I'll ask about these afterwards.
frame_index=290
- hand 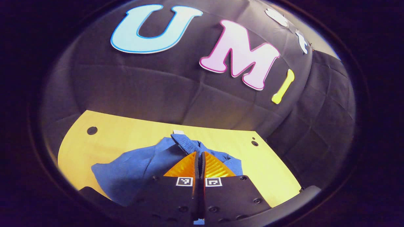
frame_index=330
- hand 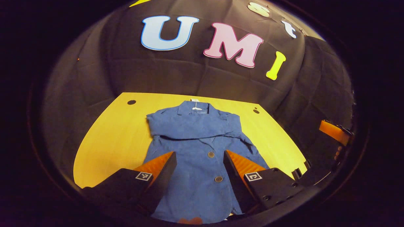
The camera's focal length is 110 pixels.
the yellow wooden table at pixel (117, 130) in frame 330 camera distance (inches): 12
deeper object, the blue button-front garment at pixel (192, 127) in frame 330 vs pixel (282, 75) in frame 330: pixel (282, 75) in frame 330
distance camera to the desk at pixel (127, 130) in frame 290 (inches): 13
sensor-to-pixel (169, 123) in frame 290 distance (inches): 19
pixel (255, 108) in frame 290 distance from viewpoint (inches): 21
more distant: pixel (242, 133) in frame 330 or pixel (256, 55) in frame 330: pixel (256, 55) in frame 330
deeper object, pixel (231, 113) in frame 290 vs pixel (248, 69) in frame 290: pixel (231, 113) in frame 290
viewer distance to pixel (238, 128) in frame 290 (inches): 25
